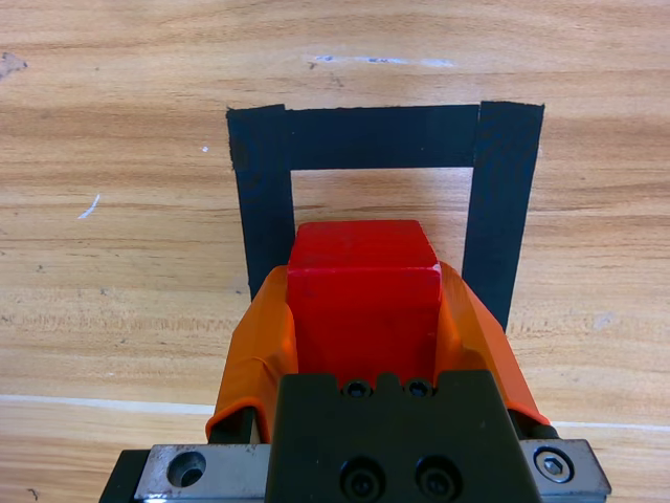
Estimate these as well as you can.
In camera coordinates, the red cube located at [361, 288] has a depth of 107mm.
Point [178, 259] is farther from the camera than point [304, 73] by 31mm.
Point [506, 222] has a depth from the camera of 144mm.
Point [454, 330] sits 101mm from the camera.
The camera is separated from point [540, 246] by 147mm.
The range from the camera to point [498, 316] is 159mm.
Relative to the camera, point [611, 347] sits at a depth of 161mm.
